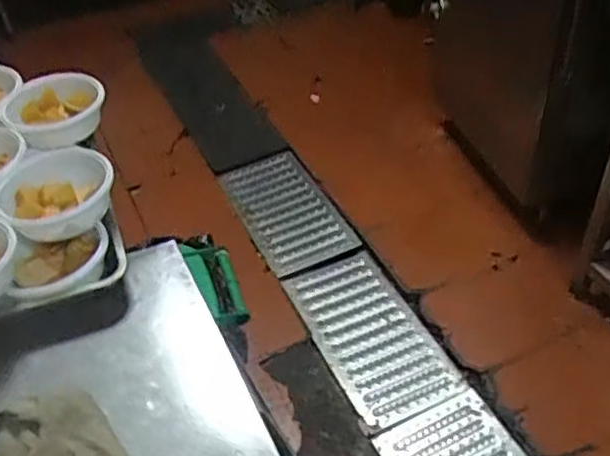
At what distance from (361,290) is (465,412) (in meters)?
0.51

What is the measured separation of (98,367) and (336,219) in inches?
57.97

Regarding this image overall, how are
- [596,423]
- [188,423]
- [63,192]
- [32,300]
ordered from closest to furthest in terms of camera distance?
[188,423], [32,300], [63,192], [596,423]

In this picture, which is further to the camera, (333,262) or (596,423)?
(333,262)

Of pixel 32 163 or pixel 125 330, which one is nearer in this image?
pixel 125 330

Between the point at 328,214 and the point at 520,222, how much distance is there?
618mm

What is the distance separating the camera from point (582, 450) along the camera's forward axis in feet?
5.24

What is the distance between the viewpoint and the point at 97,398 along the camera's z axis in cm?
85.8

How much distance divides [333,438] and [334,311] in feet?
1.40

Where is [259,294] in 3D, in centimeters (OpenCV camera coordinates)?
(-13.5, 19.8, 205.7)

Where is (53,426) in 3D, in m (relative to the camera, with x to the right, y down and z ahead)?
(-0.290, 0.229, 0.791)

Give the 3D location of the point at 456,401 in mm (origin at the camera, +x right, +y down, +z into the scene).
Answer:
(380, 435, 1729)

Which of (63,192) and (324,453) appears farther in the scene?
(324,453)

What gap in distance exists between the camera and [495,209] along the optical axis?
2091 millimetres

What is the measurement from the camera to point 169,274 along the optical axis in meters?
1.05

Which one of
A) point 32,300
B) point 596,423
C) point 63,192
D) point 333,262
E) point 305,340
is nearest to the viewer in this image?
point 32,300

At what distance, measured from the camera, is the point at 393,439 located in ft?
5.52

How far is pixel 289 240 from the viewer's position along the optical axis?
221.9 centimetres

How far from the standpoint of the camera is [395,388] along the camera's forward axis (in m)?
1.79

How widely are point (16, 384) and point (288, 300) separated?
121.1cm

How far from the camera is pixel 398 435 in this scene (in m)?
1.69

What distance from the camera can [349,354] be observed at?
6.174 feet

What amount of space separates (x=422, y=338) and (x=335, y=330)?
243mm
